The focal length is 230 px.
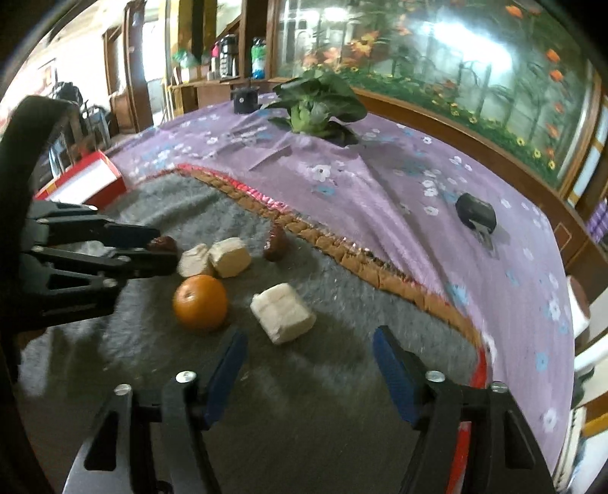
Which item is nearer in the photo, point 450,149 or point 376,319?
point 376,319

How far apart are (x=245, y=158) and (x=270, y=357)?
0.255m

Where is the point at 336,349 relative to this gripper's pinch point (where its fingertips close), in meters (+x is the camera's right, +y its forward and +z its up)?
(0.016, 0.003, -0.010)

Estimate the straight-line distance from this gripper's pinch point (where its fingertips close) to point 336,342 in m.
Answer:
0.019

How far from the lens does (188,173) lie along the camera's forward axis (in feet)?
0.765

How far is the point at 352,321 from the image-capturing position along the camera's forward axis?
5.64 inches

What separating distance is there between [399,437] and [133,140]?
62.3 centimetres

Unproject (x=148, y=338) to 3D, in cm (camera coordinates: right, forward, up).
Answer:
(-10.4, 12.3, -4.5)

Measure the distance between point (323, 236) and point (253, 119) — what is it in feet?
1.240

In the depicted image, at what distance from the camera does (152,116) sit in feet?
8.122

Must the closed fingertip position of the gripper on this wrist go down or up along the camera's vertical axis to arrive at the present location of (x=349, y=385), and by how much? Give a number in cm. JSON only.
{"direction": "down", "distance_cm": 2.8}

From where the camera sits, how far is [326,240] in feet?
0.584

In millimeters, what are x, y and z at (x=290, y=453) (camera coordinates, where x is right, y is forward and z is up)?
(-8, 94, -95)

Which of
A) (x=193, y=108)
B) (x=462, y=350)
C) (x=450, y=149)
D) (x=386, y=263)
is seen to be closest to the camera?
(x=462, y=350)

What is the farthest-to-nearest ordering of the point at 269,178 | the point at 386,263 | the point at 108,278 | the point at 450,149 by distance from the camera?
1. the point at 450,149
2. the point at 269,178
3. the point at 386,263
4. the point at 108,278

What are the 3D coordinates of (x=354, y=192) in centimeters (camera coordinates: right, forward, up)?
(4.9, 22.6, 7.9)

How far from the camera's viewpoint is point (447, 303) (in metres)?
0.146

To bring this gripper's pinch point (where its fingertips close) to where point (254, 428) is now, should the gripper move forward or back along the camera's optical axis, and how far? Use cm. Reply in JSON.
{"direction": "back", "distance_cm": 2.8}

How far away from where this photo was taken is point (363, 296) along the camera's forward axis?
15.4cm

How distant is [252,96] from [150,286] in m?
0.482

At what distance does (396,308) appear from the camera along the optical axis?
0.148 m

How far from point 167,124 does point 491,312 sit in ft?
2.156

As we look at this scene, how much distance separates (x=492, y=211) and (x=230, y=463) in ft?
1.127

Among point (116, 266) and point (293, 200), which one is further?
point (293, 200)

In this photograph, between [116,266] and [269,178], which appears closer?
[116,266]

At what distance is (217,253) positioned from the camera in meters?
0.144

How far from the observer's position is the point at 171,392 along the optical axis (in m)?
0.058
